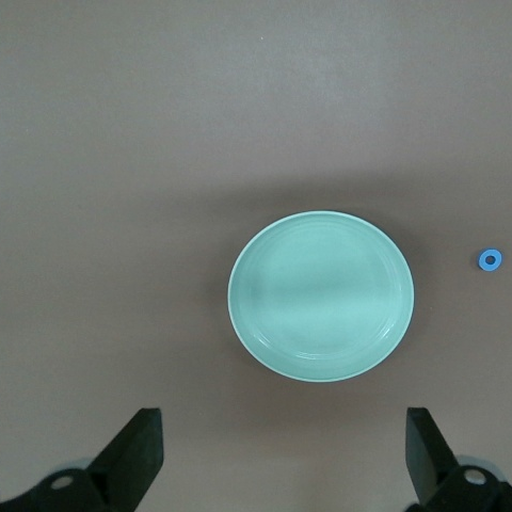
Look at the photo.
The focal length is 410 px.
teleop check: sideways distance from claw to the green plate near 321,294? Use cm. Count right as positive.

2.1

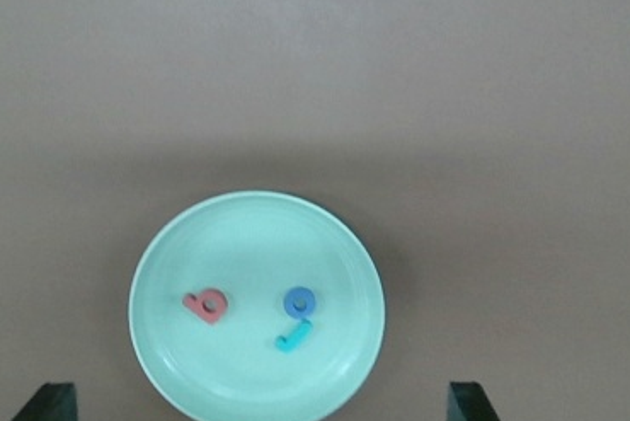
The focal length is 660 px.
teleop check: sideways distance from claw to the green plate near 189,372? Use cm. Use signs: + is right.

-8.3

